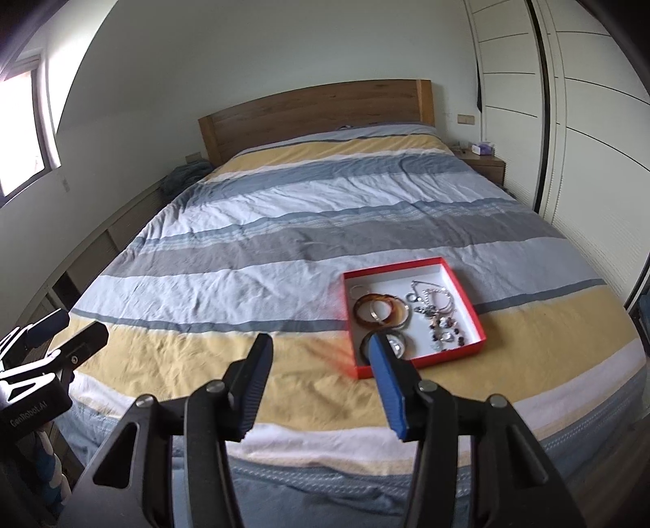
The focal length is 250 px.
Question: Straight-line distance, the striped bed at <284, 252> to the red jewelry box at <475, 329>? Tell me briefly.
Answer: approx 46 centimetres

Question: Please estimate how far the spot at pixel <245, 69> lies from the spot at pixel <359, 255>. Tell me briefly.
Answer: Roughly 187 centimetres.

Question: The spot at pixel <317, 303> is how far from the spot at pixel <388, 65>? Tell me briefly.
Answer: approx 190 centimetres

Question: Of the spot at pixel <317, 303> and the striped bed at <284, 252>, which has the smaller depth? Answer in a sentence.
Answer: Pretty sure it's the spot at pixel <317, 303>.

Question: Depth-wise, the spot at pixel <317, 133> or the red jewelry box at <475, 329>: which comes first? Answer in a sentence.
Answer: The red jewelry box at <475, 329> is nearer the lens.

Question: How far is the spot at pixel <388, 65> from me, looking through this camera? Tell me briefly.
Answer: About 133 centimetres from the camera.

